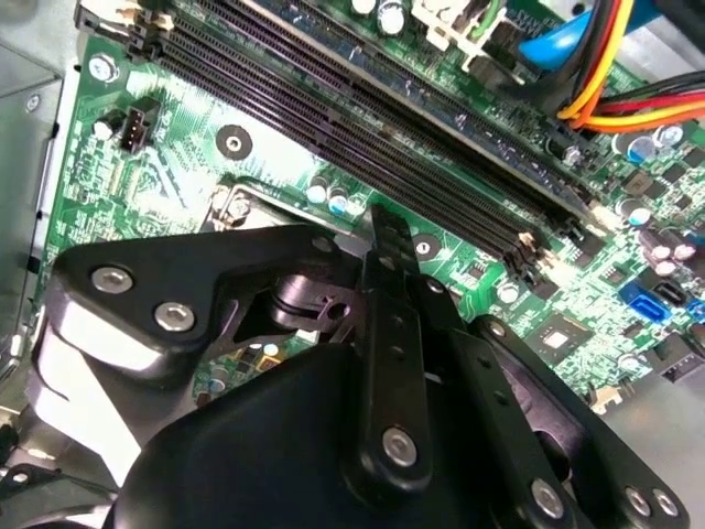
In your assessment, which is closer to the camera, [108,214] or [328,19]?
[328,19]

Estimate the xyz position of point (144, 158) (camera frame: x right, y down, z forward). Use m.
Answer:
(-0.071, -0.036, 0.148)

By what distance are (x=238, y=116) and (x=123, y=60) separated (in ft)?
0.121

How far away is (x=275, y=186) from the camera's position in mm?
151

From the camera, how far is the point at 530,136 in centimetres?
13.6

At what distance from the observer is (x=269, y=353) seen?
7.30 inches

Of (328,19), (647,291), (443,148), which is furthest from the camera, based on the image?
(647,291)

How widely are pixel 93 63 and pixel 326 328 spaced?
0.347ft

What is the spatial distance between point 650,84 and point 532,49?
2.6cm

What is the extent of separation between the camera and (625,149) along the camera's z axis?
5.22 inches

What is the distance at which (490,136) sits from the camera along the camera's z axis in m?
0.123

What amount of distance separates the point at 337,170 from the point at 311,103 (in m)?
0.025

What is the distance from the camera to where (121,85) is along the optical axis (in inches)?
5.31

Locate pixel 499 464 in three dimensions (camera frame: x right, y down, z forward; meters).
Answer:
(0.024, 0.033, 0.070)

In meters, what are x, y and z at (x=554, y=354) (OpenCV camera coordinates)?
(0.087, 0.039, 0.185)

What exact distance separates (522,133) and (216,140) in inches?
3.87

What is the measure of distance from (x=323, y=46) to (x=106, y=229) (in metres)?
0.117

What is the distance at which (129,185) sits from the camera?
154 millimetres

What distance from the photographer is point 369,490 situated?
6.1 cm

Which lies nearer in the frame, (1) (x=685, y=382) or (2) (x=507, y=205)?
(2) (x=507, y=205)

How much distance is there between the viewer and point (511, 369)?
11.2 cm

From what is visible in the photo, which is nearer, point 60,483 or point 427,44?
point 427,44

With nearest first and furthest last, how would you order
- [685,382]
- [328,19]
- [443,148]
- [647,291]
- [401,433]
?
[401,433], [328,19], [443,148], [647,291], [685,382]
